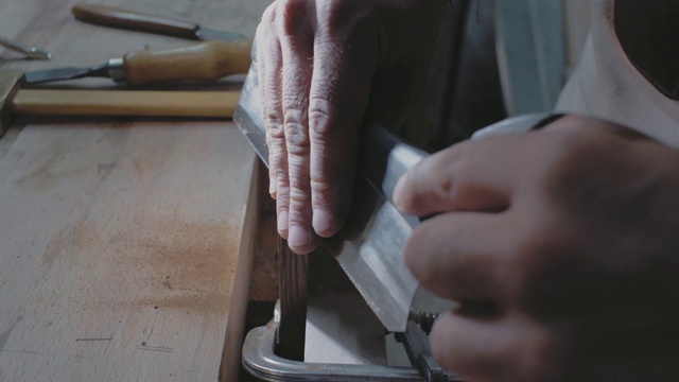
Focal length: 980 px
- Compute the depth of the chisel blade at (61,74) in camera coordinates. In cm, please. Return JSON.
- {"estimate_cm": 98.9}
- The chisel at (161,66) and the dark wood piece: which of them is farther from the lens? Return JSON.
- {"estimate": "chisel"}
- Tell me the distance between the camera and the spot at pixel (476,310). In cm, please. Return JSON.
- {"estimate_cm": 54.4}
- Could you estimate how far the metal tool at (369,211) is from the camera in cm? Return JSON.
- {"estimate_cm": 62.7}
- Which is farther from the spot the photo was taken from, the spot at pixel (617,285) or the spot at pixel (3,172)? Return JSON.
- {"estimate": "spot at pixel (3,172)"}
- What distance is the spot at pixel (61,246) from the camera at in cm? Return JSON.
- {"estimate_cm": 79.4}
- Estimate the distance that separates the spot at pixel (3,172) and the chisel blade at (61,74). In cm, please. Return JSON.
- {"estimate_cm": 14.7}
